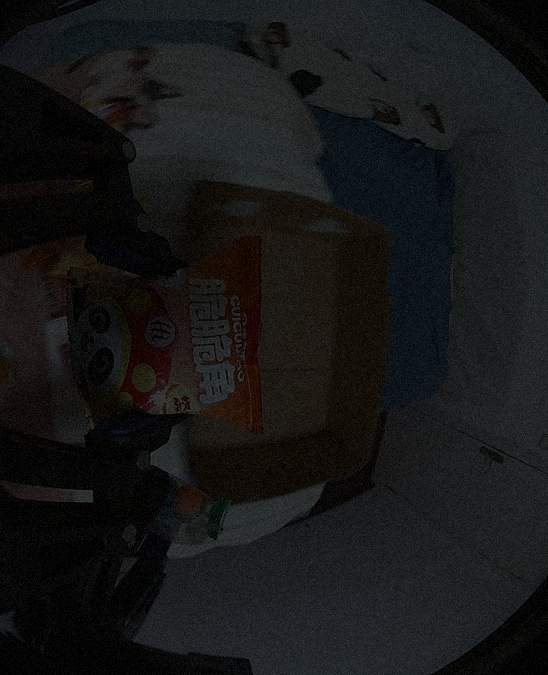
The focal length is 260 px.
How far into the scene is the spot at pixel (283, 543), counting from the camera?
Approx. 138 centimeters.
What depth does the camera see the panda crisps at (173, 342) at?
Approx. 9 centimeters.
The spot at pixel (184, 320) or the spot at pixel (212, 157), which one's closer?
The spot at pixel (184, 320).
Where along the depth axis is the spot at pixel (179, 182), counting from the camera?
Approx. 27 centimeters.
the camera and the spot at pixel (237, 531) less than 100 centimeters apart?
Yes.
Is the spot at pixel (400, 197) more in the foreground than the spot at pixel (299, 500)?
No.
